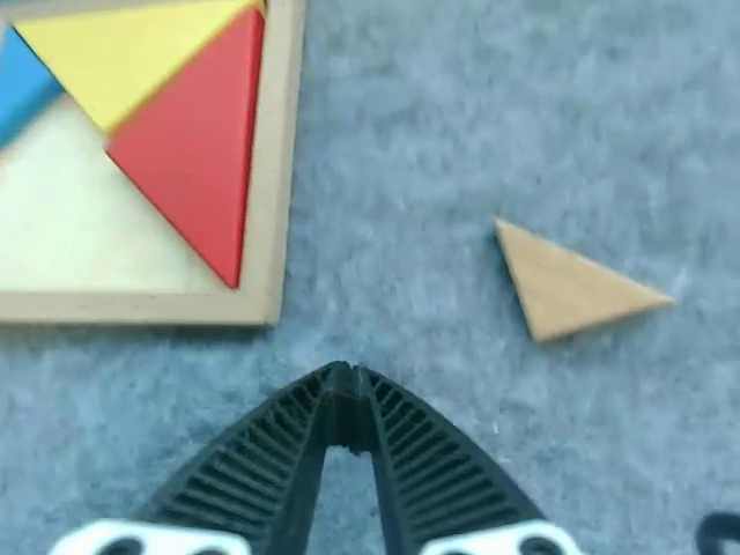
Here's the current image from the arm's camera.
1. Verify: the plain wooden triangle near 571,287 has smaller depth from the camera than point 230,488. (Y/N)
N
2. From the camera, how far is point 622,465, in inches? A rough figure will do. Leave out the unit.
5
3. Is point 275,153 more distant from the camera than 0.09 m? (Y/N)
Y
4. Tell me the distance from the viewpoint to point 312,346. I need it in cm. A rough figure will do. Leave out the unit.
14
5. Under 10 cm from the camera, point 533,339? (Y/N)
N
